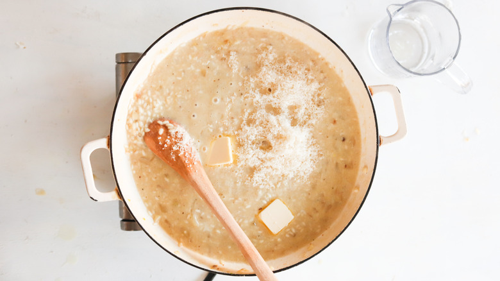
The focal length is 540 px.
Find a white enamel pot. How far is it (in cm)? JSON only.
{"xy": [220, 23], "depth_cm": 63.5}
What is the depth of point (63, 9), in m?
0.68
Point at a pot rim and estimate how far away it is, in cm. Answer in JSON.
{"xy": [263, 10], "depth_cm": 60.8}
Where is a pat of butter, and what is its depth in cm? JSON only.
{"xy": [276, 216], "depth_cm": 63.2}
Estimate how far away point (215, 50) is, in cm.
64.3
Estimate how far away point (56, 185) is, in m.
0.68
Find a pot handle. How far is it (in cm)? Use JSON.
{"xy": [90, 174], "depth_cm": 59.5}
